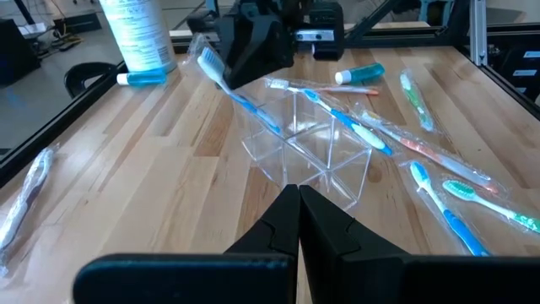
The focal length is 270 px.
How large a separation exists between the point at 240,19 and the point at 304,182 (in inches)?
7.75

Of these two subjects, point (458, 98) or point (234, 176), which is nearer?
point (234, 176)

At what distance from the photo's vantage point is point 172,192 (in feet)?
1.079

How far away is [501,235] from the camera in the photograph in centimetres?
25.4

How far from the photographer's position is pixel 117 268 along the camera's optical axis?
0.114ft

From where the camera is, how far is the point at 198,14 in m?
0.324

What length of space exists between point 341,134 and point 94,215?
1.078ft

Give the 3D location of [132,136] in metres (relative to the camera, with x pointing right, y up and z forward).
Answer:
(-0.217, 0.029, 0.424)

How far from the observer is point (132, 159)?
1.252 ft

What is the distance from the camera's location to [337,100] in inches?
17.95

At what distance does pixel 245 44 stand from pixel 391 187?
0.228 meters

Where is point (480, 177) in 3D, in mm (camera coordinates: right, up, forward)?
(234, -26, 302)

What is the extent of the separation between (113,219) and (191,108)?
9.27 inches

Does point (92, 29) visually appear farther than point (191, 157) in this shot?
Yes

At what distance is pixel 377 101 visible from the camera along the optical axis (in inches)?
17.77

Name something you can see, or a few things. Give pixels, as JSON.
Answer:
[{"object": "clear wrapper", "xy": [240, 96]}]

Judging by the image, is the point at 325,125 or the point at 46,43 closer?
the point at 325,125

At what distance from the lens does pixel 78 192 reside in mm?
338
